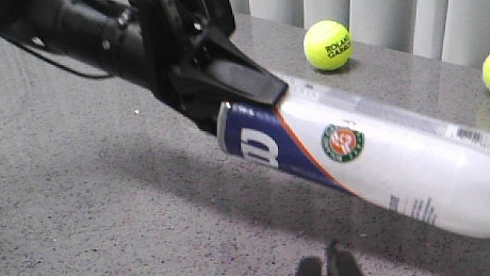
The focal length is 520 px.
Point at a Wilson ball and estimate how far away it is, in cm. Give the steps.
Position in the image: (327, 44)
Edges: (328, 20), (328, 69)
Span in pixels = 69 - 20 = 49 px
True span ≈ 6.6 cm
Distance from the camera = focal length · true span / span in pixels = 520 · 6.6 / 49 = 70.0 cm
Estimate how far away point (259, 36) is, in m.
0.871
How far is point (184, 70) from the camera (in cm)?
37.0
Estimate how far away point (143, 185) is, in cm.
50.9
